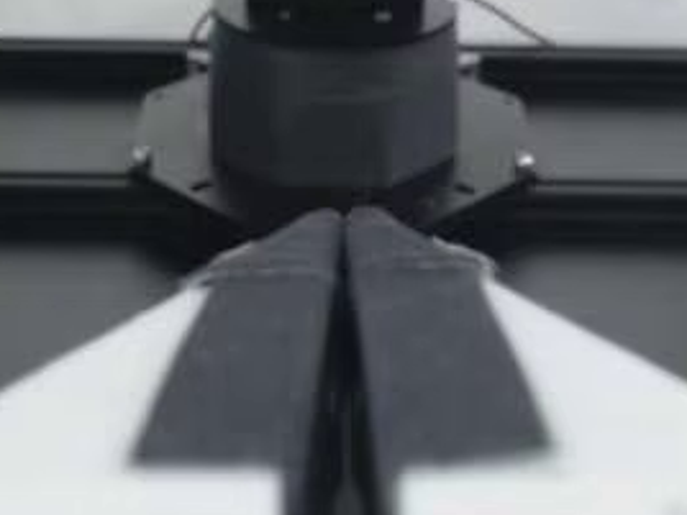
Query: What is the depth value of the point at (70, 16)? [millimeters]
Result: About 842 millimeters from the camera.
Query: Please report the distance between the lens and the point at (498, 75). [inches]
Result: Roughly 32.3 inches.
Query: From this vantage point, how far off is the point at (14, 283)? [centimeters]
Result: The camera is 65.2 centimeters from the point at (14, 283).
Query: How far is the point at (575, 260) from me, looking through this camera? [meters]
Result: 0.673 meters.
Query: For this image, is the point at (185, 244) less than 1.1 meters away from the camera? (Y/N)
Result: Y
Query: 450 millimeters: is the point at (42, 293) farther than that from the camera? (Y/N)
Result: Y
